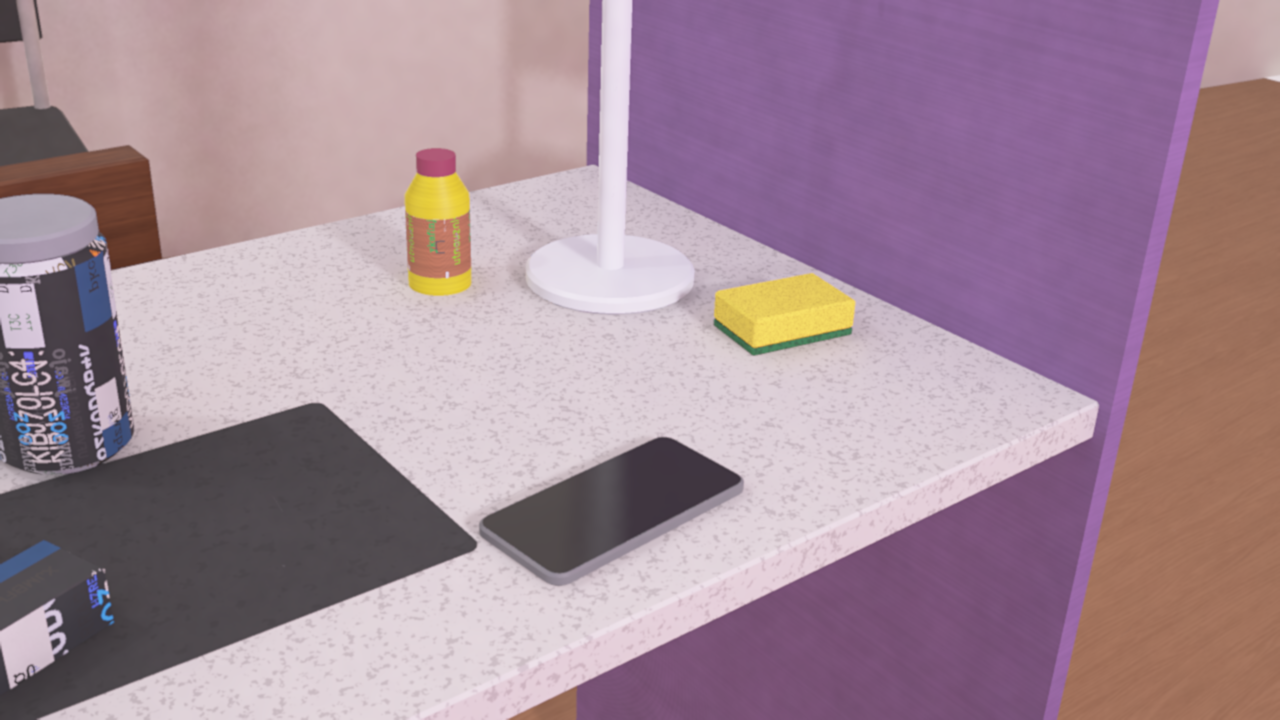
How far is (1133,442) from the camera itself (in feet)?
8.20

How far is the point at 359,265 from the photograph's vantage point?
1109mm

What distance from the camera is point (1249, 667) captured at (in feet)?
6.37

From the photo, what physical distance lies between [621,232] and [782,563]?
377 mm

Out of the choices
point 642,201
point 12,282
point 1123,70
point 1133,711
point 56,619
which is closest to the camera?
point 56,619

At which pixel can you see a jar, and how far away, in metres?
[58, 339], 0.775 metres

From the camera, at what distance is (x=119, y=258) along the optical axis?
6.832 feet

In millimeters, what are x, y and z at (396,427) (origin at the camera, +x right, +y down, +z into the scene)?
(-157, 43, 881)

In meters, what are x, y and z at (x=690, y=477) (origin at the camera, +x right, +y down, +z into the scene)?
(0.030, 0.071, 0.824)

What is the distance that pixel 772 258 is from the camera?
1153 millimetres

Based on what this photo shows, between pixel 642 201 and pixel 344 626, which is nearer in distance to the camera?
pixel 344 626

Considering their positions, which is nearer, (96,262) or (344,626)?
(344,626)

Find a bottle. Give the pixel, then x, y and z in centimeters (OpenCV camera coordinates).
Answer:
(438,226), at (-15.3, -10.1, 103.6)

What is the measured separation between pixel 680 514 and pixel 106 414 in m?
0.35

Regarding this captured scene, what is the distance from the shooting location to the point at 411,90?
3224mm

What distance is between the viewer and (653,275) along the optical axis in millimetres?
1077

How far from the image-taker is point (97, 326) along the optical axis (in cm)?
79.1

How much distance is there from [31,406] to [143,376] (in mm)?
144

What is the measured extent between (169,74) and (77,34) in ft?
0.66
